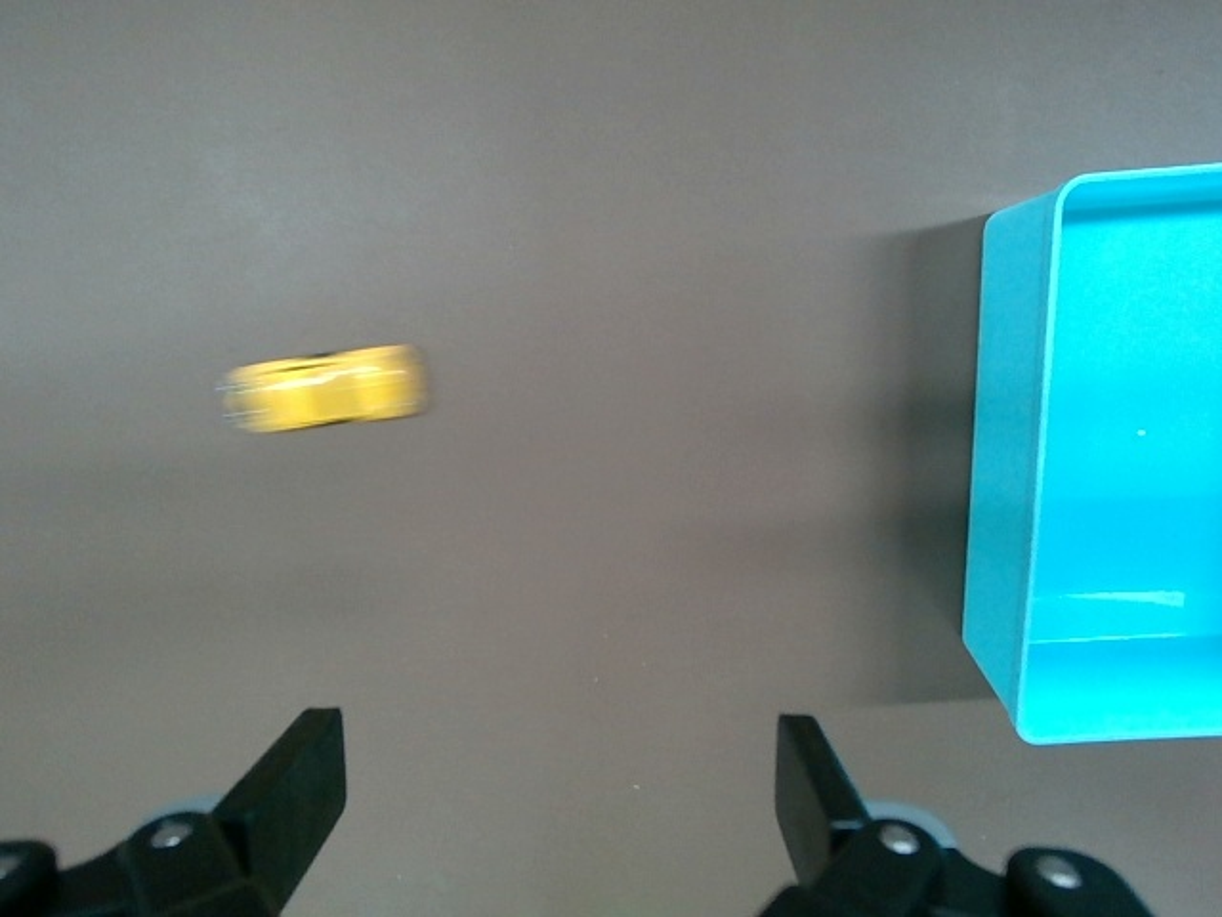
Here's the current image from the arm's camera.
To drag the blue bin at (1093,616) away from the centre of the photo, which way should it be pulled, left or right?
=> right
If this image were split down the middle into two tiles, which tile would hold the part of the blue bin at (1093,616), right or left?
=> right
